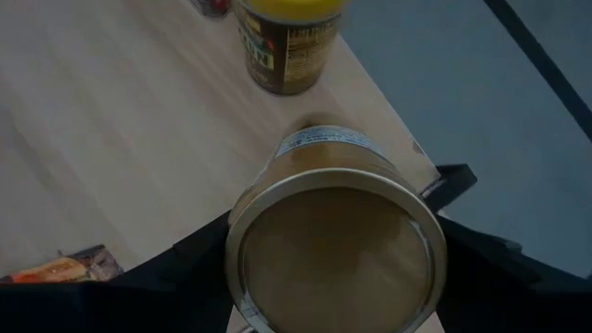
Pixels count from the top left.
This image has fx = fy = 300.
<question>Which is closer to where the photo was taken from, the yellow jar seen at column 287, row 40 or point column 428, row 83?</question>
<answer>The yellow jar seen at column 287, row 40.</answer>
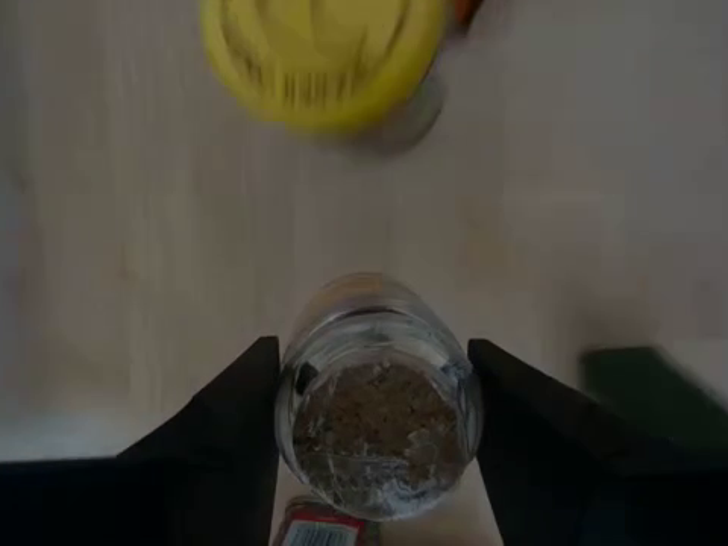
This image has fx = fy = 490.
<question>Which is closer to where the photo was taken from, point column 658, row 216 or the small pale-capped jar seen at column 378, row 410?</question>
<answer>The small pale-capped jar seen at column 378, row 410.</answer>
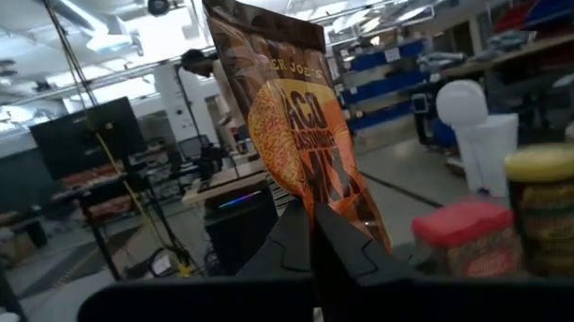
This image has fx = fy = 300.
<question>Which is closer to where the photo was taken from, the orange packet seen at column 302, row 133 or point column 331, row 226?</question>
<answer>Point column 331, row 226.</answer>
